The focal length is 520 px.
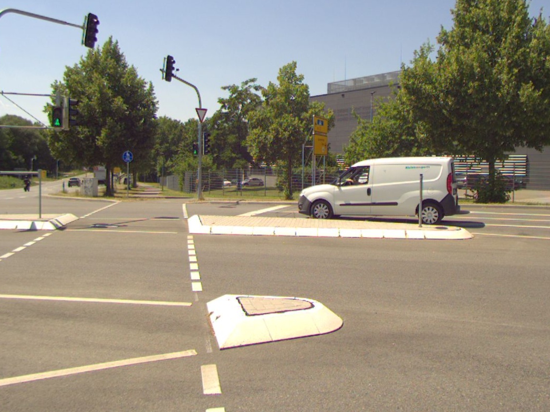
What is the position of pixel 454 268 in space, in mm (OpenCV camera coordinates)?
(2731, 912, 8016)

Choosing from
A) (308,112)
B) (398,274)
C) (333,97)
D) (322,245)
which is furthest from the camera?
(333,97)

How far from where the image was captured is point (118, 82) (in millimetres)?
37686

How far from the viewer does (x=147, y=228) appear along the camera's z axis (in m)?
12.4

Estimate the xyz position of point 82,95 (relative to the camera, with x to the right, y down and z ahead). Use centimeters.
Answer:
(-1360, -755, 3602)

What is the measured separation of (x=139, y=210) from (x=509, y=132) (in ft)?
53.8

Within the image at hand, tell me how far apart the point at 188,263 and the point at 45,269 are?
6.77ft

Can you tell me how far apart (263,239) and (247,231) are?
1.26 metres

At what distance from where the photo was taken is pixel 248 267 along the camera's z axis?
25.7ft

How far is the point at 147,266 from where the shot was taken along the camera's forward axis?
25.5 feet

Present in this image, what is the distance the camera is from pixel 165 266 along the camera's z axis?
25.4 feet

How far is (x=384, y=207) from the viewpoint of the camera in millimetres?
14698

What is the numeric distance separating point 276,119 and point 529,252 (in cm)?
1994

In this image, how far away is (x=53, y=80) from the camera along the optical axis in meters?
37.6

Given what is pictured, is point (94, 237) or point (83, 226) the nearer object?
point (94, 237)

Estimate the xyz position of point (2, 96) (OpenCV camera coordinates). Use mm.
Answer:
(-7159, -2775, 13333)

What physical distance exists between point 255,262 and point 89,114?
31.7m

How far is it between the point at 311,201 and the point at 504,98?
32.4 feet

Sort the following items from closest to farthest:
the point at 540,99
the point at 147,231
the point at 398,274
the point at 398,274 → the point at 147,231 → the point at 540,99

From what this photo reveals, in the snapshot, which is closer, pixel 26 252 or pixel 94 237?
pixel 26 252

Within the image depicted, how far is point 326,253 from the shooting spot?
933 centimetres

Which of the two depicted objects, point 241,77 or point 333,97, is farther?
point 333,97

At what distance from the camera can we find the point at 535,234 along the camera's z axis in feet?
39.3
